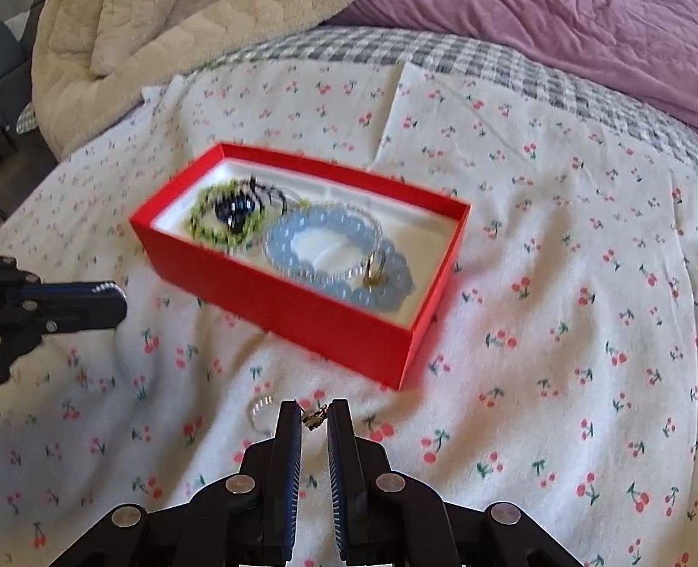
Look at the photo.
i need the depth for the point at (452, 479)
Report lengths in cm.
It's about 14.7cm away.

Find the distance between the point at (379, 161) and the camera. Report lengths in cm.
I'd estimate 29.9cm.

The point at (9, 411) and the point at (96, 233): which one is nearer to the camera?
The point at (9, 411) is closer.

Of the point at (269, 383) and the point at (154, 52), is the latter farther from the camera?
yes

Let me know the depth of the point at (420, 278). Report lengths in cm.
Approximately 18.0cm.

